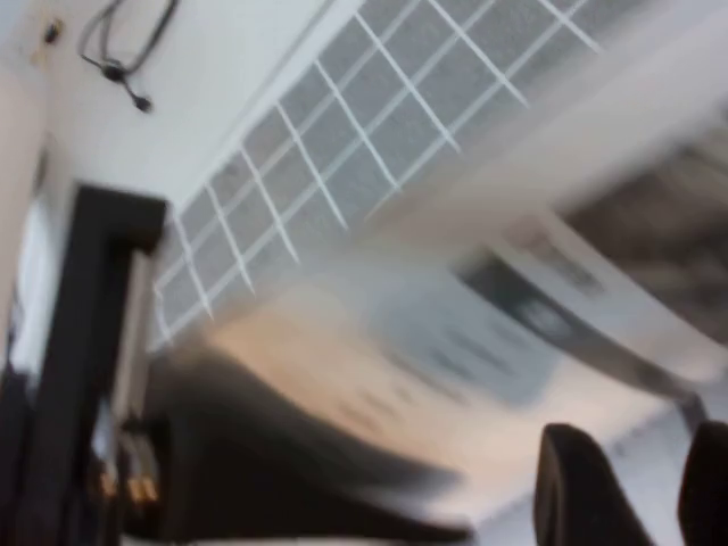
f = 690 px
(1) Give me the depth of the spot at 536,39.
(a) 34.0 centimetres
(b) 61.6 centimetres
(c) 18.8 centimetres
Solution: a
(2) Give me the range from the camera to the spot at 554,54.
(a) 15.4 centimetres
(b) 3.3 centimetres
(c) 33.1 centimetres
(d) 7.1 centimetres
Solution: c
(3) Compute the depth of the spot at 521,79 in camera coordinates.
(a) 16.7 centimetres
(b) 33.9 centimetres
(c) 8.2 centimetres
Solution: b
(4) Report the depth value at the spot at 198,262.
(a) 198.6 centimetres
(b) 76.7 centimetres
(c) 123.4 centimetres
(d) 47.7 centimetres
Solution: d
(5) Does the spot at 490,522 lie farther from the camera than the spot at 212,27?
(a) Yes
(b) No
Solution: b
(6) Tell me the distance from the viewpoint to the spot at 99,498.
(a) 11.0 centimetres
(b) 3.3 centimetres
(c) 6.0 centimetres
Solution: a
